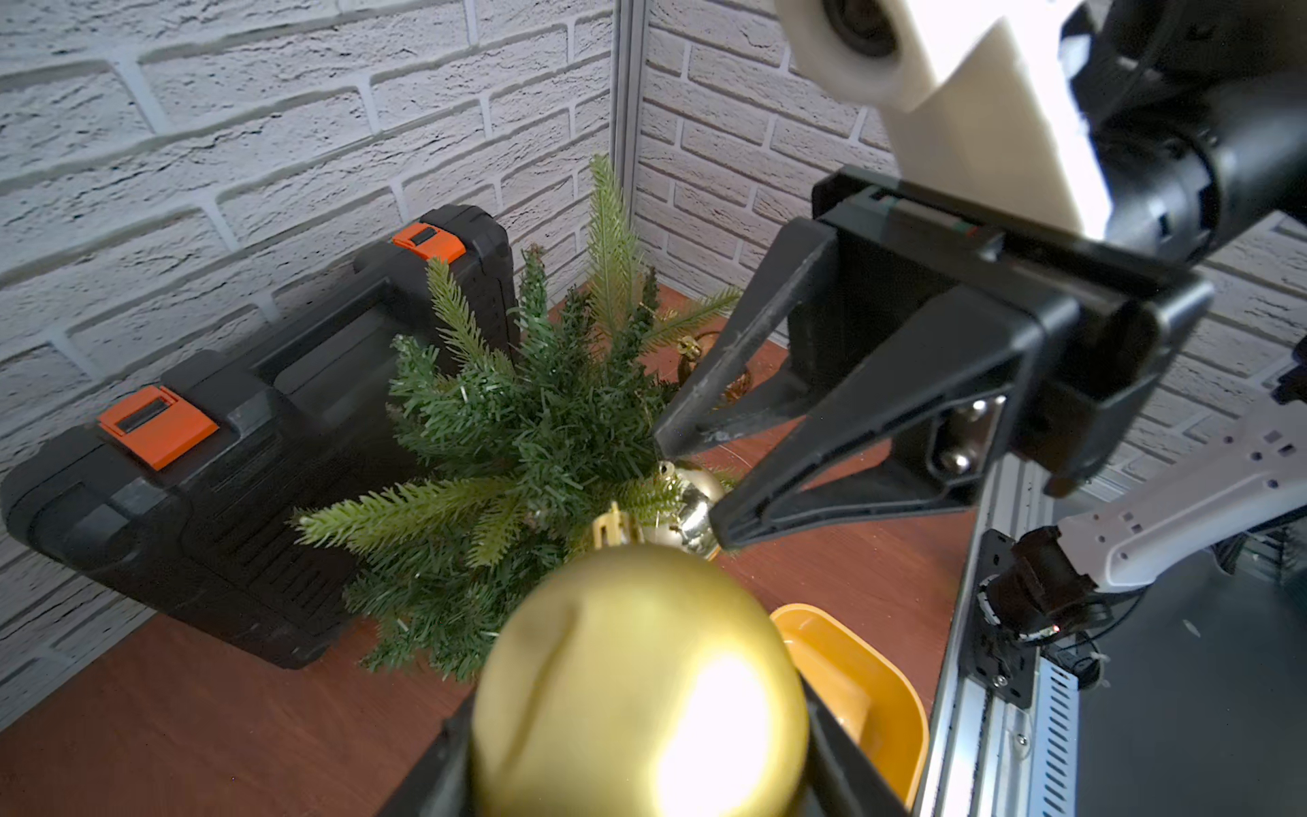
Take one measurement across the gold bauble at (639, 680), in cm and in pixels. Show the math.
Real size ≈ 5.2 cm
Edge pixels: (480, 680), (799, 680)
Size in the image = 799 − 480 = 319 px
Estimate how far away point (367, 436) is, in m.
0.371
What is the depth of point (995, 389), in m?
0.110
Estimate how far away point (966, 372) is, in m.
0.104
